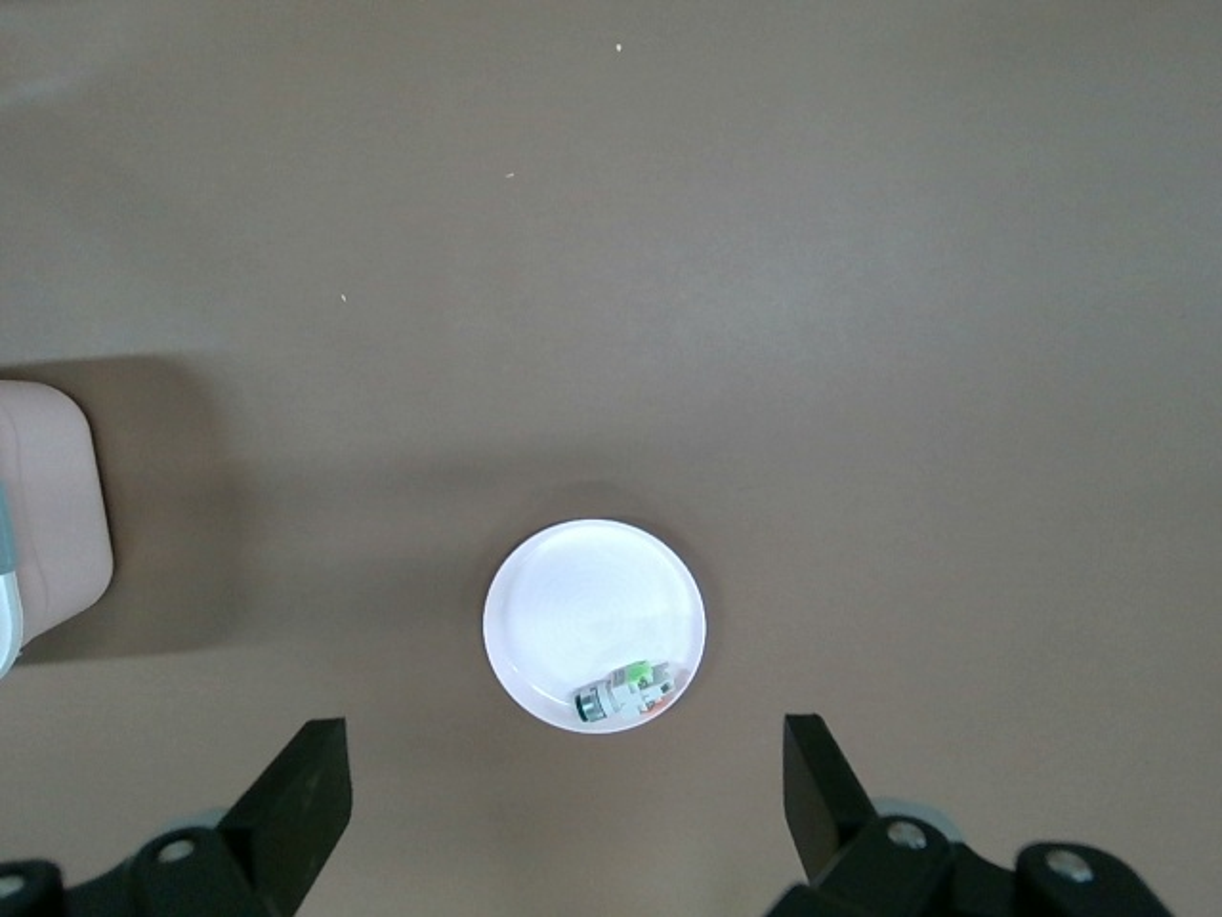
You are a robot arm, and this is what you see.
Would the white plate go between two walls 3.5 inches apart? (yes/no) no
